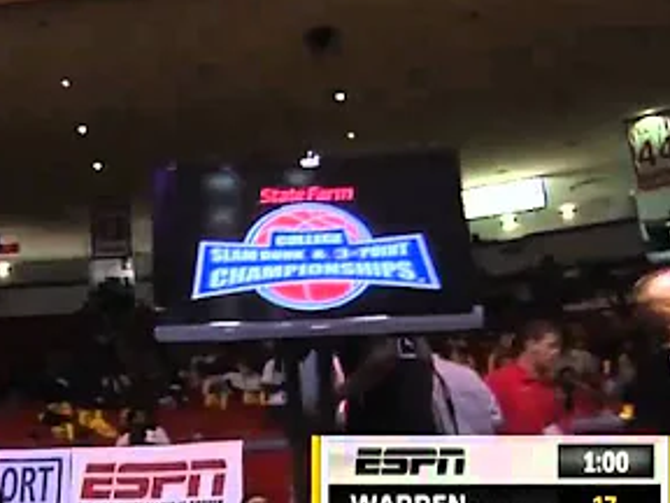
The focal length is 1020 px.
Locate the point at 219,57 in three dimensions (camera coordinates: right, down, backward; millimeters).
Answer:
(-1662, -2800, -14629)

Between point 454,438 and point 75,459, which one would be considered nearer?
point 454,438

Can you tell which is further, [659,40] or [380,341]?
[659,40]

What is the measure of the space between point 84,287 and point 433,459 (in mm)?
24066

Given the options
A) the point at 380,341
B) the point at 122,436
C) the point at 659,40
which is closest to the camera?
the point at 380,341

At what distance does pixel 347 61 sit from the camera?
48.1 feet

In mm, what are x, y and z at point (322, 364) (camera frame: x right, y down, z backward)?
(-41, 318, -2907)

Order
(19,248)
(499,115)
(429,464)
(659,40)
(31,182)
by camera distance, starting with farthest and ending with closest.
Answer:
1. (19,248)
2. (31,182)
3. (499,115)
4. (659,40)
5. (429,464)

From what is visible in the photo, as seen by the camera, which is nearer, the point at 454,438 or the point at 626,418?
the point at 454,438

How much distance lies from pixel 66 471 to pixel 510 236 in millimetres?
12963

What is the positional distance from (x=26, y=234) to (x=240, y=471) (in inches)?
762

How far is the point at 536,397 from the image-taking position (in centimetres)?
406

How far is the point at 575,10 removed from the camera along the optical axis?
40.4 ft

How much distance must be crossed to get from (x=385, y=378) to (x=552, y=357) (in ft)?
4.66

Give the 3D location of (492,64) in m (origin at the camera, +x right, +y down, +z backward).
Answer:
(2.07, -2.55, -14.60)

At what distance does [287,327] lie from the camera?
2.31 meters

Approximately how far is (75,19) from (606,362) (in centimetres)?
852

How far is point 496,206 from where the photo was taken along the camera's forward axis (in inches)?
703

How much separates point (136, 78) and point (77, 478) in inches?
366

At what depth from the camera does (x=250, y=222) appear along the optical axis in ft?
7.94

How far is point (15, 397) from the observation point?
53.1 feet

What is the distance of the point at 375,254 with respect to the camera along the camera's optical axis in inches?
93.4

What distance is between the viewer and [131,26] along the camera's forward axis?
13.6 m
